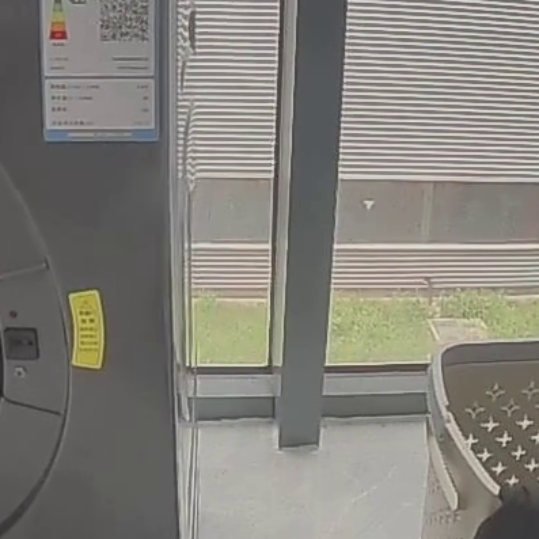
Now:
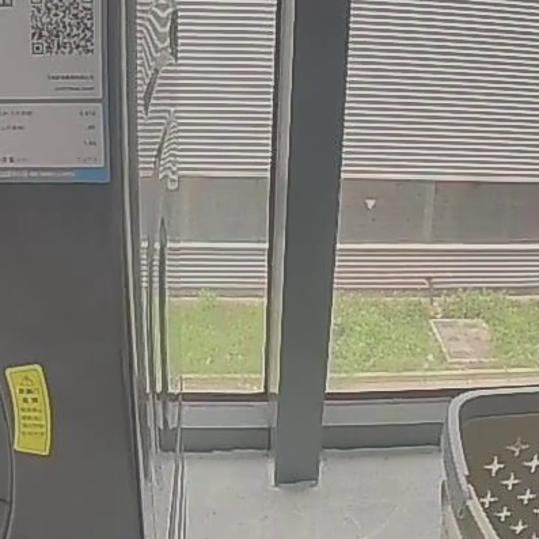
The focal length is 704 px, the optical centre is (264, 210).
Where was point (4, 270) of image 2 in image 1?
[71, 213]
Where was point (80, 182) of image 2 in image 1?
[136, 141]
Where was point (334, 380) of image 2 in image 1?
[333, 357]
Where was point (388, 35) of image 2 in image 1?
[387, 35]
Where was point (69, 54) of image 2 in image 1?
[130, 41]
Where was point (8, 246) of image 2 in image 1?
[76, 193]
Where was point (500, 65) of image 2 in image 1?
[484, 61]
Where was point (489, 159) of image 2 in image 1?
[474, 147]
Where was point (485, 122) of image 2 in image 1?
[470, 113]
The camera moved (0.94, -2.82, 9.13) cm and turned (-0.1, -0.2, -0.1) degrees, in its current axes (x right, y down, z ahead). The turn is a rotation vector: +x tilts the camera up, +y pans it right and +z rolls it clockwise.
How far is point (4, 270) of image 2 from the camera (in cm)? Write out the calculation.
In image 1: (71, 213)
Lens distortion: too large to triangulate
Depth by eye ≈ 32.3 cm
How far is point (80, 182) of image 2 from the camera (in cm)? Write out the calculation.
In image 1: (136, 141)
Lens distortion: small
Without the rotation = (136, 141) rotated by (0.1, 0.2, 0.1) degrees = (139, 140)
Shift in x = 139 - 80 = 59 px
Pixels from centre = 139 - 264 = -125 px
Depth = (focal length · move right - pixels from centre · move ahead) / shift = (704 · 0.94 - (-125) · 9.13) / 59 = (661.76 - (-1141.25)) / 59 = 1803.01 / 59 = 30.6 cm
